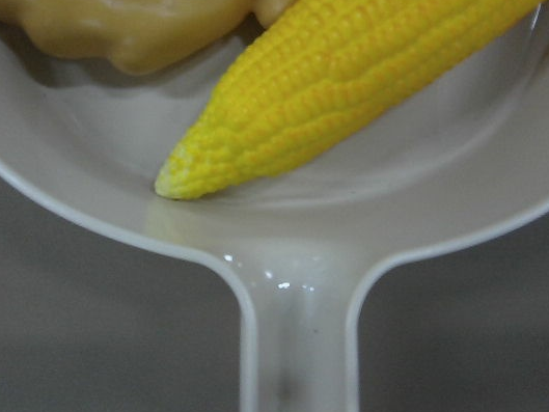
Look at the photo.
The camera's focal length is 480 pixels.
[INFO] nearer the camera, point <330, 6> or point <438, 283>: point <330, 6>
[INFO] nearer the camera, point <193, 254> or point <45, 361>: point <193, 254>
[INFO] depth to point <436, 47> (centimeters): 16.2
